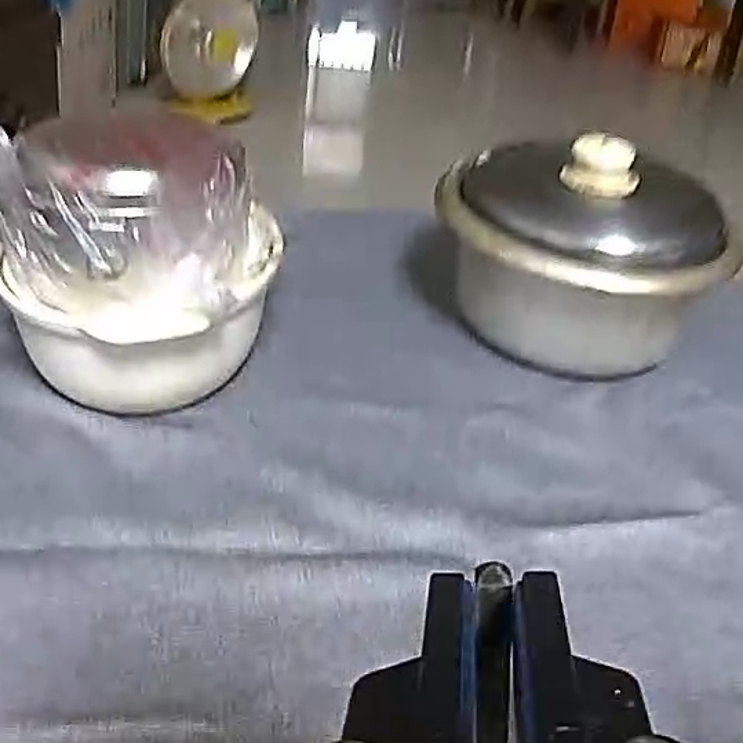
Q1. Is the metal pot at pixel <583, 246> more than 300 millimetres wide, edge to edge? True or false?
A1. False.

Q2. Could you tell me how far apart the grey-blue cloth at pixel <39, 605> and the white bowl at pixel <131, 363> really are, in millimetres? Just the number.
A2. 147

